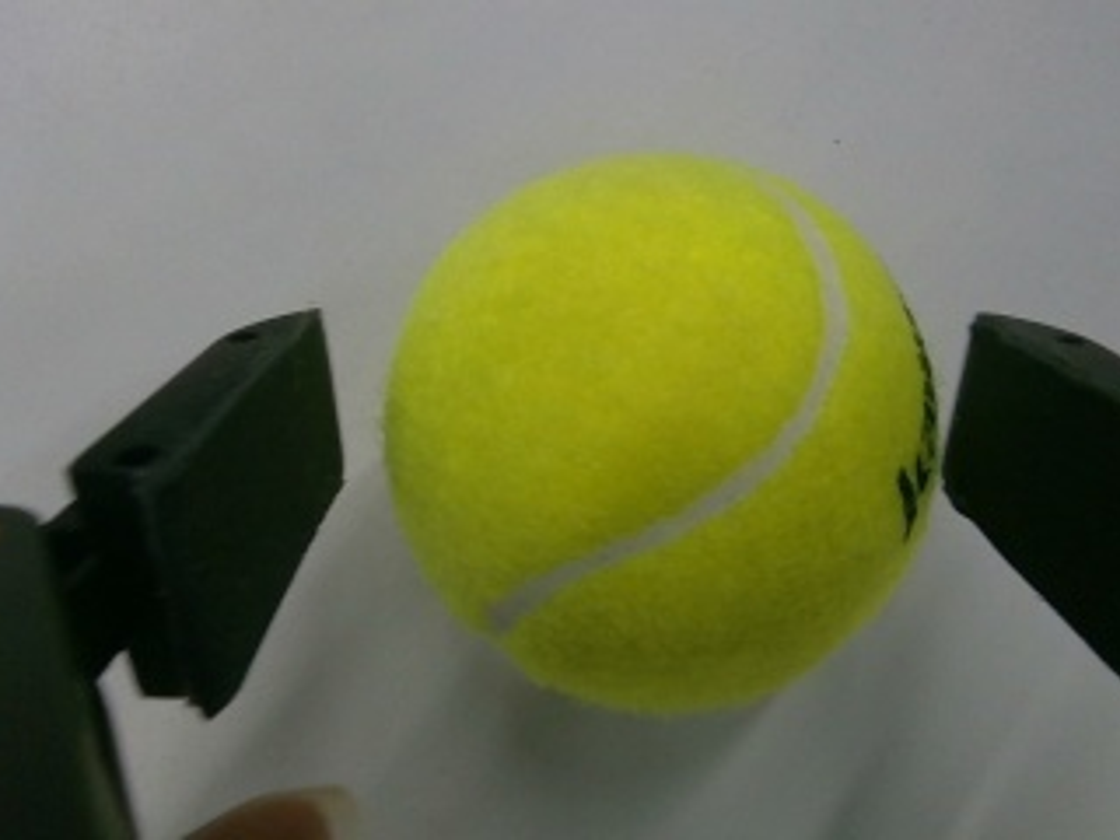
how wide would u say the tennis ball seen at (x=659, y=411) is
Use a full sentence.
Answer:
A gripper closing on the tennis ball seen at (x=659, y=411) needs an opening of about 5.2 cm.
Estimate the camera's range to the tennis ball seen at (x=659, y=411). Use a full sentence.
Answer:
The tennis ball seen at (x=659, y=411) sits 6.3 cm from the camera.
